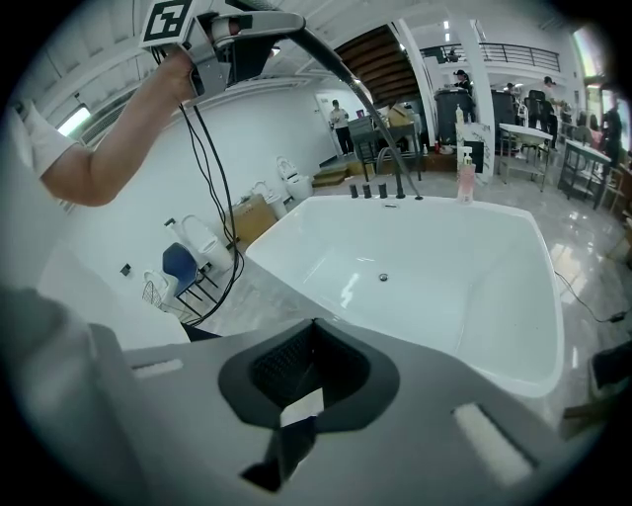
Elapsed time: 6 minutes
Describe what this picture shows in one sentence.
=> A fisheye view from a gripper shows a white bathtub in a bright, open workshop-like room, with someone's arm holding a device at the upper left and people in the background.
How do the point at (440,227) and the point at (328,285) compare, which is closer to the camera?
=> point at (440,227)
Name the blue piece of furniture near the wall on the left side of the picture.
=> A blue chair.
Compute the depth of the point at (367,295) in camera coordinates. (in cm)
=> 90.0
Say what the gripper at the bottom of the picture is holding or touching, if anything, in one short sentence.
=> It doesn't appear to be holding or touching anything.
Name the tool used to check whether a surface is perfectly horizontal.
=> A spirit level.
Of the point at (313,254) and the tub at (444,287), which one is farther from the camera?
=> point at (313,254)
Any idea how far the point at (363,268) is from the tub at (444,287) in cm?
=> 54.6
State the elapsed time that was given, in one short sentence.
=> The elapsed time is 6 minutes.
